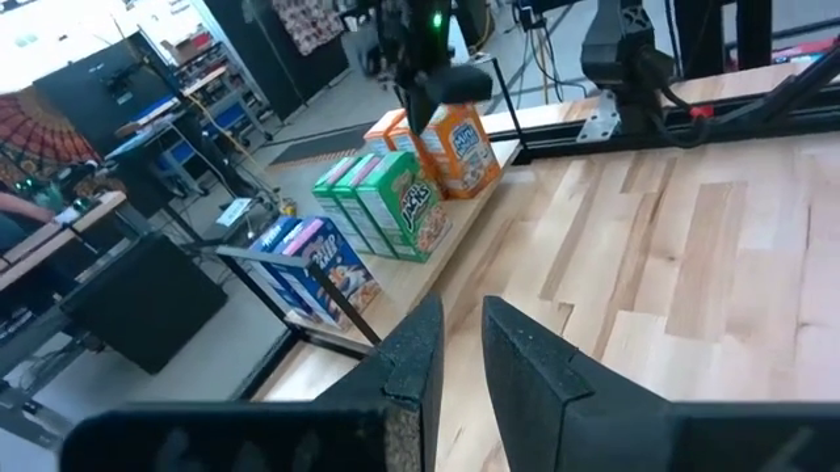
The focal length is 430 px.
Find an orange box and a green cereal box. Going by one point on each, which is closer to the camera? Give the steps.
Orange box: pixel (456, 143), depth ≈ 55.8 cm
Green cereal box: pixel (398, 192), depth ≈ 49.7 cm
Comparison: 49.7 < 55.8
Closer to the camera: green cereal box
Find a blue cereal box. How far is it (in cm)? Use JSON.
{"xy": [316, 243], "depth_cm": 46.5}
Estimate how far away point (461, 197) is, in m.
0.61
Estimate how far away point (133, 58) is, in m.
2.88
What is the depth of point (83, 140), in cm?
280.4
